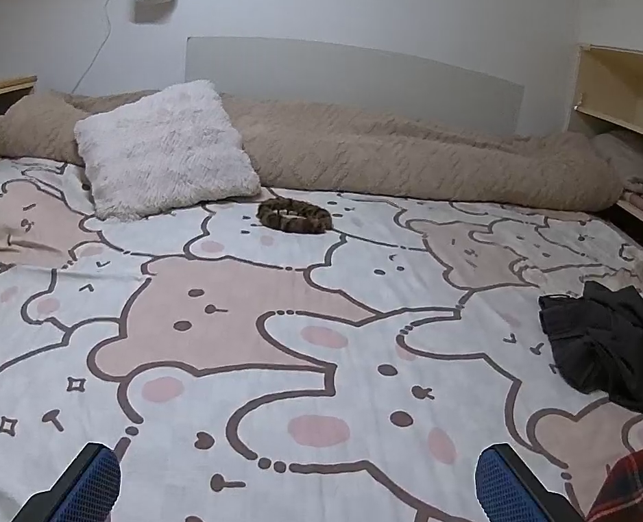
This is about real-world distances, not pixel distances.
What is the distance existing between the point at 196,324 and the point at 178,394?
138 mm

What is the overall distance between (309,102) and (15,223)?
88.7cm

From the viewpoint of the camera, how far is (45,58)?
113.2 cm

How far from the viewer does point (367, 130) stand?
1183 millimetres

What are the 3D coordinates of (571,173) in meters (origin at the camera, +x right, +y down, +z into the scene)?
(0.807, -0.309, 1.185)

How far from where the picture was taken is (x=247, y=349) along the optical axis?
1.669 ft

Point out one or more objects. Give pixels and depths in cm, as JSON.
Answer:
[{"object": "fluffy white pillow", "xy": [166, 150], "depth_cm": 90.3}, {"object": "rolled beige blanket", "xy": [434, 150], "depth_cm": 115.7}, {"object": "brown scrunchie", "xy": [295, 216], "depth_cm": 90.3}, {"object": "bed sheet", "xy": [297, 335], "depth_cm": 54.8}, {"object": "dark garment", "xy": [633, 349], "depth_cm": 47.5}]

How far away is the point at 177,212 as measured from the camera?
35.19 inches

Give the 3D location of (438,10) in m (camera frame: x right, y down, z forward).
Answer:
(0.401, -0.866, 1.225)

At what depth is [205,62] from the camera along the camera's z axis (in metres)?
1.230

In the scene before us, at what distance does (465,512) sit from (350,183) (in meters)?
0.898

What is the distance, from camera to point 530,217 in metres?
1.121

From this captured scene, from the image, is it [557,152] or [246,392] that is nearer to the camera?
[246,392]

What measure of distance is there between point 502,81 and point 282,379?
4.534 ft

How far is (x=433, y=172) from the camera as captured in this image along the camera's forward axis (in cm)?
113.3

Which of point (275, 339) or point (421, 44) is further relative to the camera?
point (421, 44)

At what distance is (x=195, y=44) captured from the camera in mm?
1201

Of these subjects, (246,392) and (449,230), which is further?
(449,230)
